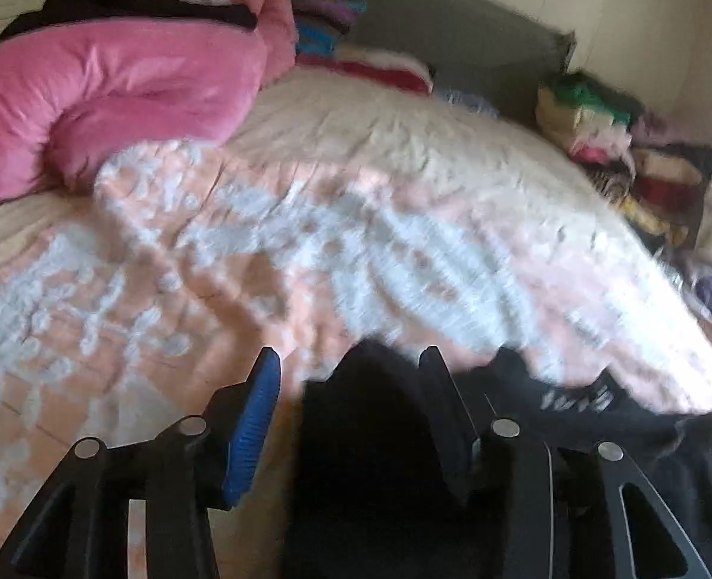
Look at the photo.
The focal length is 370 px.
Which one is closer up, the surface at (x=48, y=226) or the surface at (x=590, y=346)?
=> surface at (x=48, y=226)
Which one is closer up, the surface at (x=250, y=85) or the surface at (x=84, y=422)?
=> surface at (x=84, y=422)
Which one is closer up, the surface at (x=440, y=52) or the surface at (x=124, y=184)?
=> surface at (x=124, y=184)
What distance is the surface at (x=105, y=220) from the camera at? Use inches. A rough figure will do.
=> 10
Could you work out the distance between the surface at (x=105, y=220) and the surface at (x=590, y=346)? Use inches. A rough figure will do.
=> 20
